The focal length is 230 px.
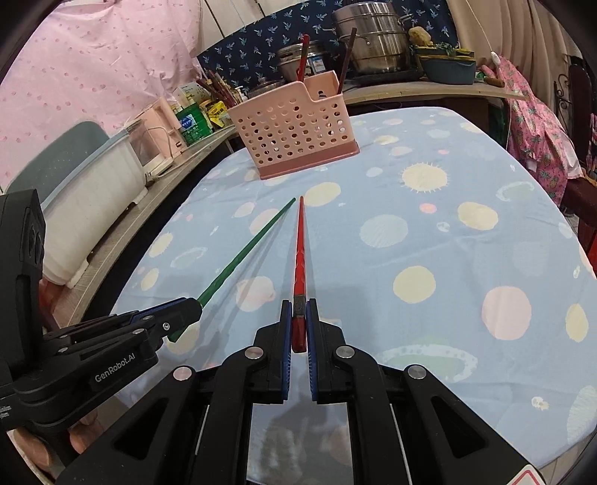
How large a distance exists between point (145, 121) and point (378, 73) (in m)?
0.866

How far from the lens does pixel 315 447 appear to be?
0.357 ft

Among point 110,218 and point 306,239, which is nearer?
point 306,239

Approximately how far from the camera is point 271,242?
0.269 meters

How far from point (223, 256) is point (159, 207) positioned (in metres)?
0.327

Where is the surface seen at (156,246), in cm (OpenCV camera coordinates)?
(-28.8, -0.9, 39.9)

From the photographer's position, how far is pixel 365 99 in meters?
0.576

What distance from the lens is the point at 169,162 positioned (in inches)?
24.35

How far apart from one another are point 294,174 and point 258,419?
34.2 cm

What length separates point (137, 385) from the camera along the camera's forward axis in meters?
0.182

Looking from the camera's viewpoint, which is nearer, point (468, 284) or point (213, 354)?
point (468, 284)

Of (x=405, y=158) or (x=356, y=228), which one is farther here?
(x=405, y=158)

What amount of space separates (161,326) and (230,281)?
0.131 metres

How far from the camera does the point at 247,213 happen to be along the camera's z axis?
0.338 metres

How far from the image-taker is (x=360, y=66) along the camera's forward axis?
68.0 centimetres

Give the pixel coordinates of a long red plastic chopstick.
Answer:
[299, 246]

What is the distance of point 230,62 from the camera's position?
0.974 m

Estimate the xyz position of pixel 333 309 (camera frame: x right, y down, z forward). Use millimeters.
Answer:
(27, 47, 181)
